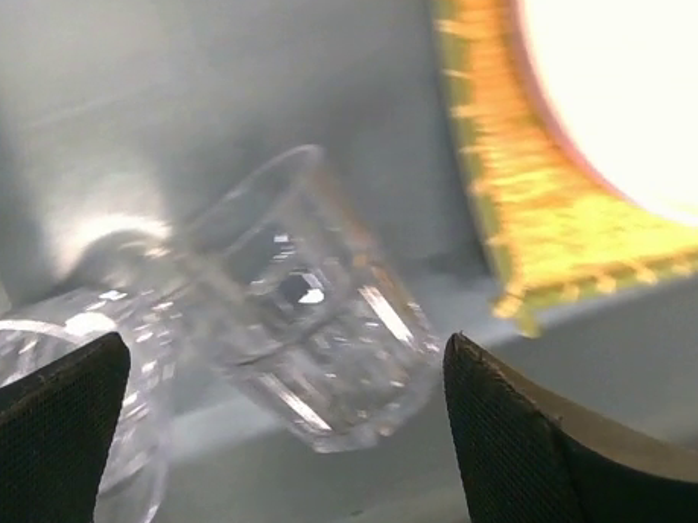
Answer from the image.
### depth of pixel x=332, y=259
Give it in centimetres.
26.2 cm

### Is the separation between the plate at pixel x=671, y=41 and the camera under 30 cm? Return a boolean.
true

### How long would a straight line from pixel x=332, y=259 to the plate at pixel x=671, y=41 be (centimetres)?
16.1 cm

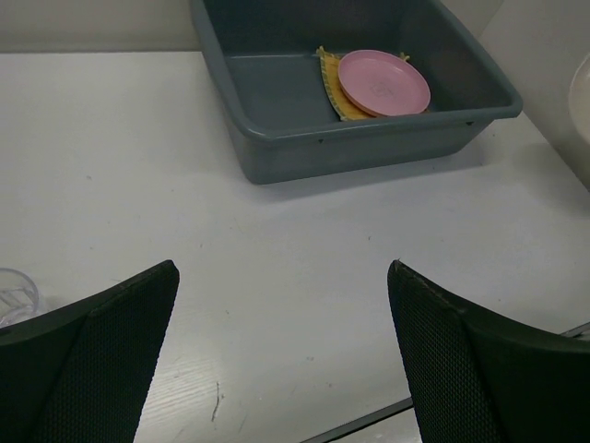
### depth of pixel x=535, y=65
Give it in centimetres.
84.9 cm

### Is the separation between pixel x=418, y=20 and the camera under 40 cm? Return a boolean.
false

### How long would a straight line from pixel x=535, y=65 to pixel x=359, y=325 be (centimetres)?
78.6 cm

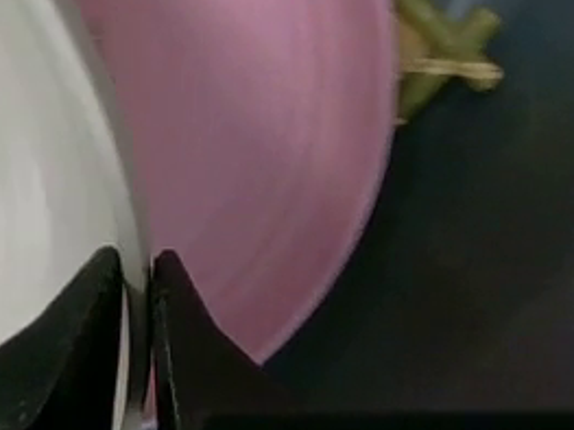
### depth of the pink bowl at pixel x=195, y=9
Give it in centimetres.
23.1 cm

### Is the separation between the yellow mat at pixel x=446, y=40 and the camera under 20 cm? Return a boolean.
false

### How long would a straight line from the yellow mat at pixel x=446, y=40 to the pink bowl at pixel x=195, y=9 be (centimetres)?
7.4 cm

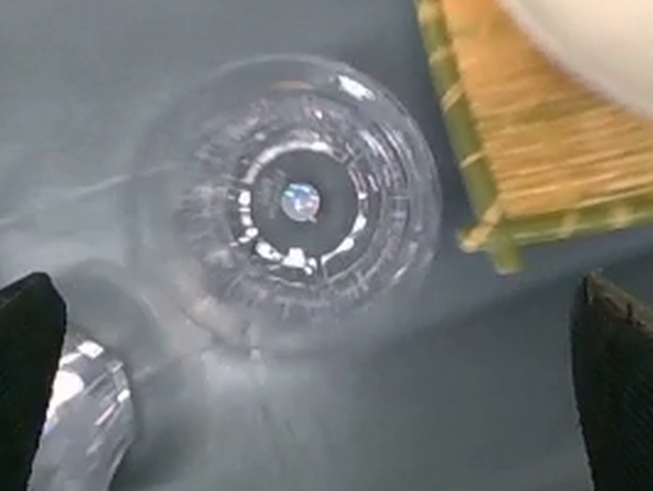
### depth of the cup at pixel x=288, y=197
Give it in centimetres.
34.7 cm

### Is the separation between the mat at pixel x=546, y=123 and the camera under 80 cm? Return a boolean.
true

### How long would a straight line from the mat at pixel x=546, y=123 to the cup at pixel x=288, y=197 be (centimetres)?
9.4 cm

